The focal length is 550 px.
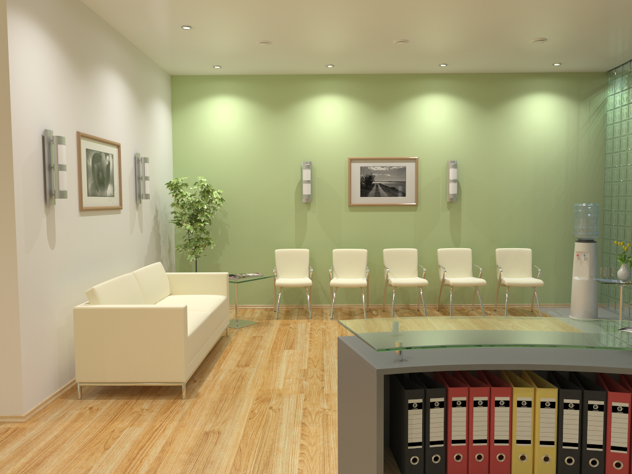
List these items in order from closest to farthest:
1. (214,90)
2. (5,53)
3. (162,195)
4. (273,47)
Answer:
(5,53) < (273,47) < (162,195) < (214,90)

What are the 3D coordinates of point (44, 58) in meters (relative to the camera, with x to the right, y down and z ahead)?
(-2.09, -1.37, 4.21)

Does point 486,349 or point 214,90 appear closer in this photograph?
point 486,349

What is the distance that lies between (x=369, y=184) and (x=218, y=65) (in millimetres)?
2623

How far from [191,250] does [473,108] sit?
4.52 meters

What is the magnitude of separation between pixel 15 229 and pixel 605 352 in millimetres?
3687

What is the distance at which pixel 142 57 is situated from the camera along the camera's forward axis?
6534 millimetres

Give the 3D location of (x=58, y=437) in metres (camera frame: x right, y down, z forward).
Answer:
(-1.71, 1.34, 3.64)

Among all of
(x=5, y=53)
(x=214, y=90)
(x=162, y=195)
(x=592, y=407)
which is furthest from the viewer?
(x=214, y=90)

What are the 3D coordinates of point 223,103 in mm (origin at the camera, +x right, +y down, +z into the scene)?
(-1323, -1903, 7796)

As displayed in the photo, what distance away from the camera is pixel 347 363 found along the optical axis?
73.1 inches

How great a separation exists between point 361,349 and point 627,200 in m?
6.71

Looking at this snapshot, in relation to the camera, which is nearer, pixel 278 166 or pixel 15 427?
pixel 15 427

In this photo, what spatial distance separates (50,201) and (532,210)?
631 centimetres

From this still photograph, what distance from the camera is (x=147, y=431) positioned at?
373 cm

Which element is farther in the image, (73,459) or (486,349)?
(73,459)

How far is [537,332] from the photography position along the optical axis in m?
1.76

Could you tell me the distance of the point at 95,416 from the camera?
13.1 feet

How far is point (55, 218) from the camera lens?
4381 mm

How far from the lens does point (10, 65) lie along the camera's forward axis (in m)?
3.76

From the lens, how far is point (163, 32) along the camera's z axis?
19.0 ft

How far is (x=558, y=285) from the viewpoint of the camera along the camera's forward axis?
792 centimetres

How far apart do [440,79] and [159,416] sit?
5910mm
